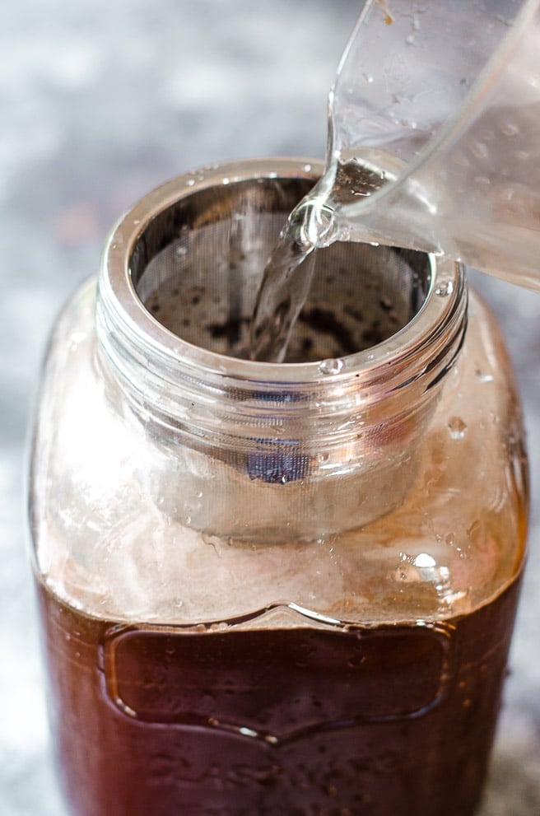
1. Which of the stainless steel filter rim near 173,348 and the metal mesh filter is the camera farther from?
the metal mesh filter
2. Along whichever side is longest, how long is the stainless steel filter rim near 173,348?
8.9 centimetres
3. Give me the direct distance from the stainless steel filter rim near 173,348 to the metal mesh filter near 233,259.
8.4 centimetres
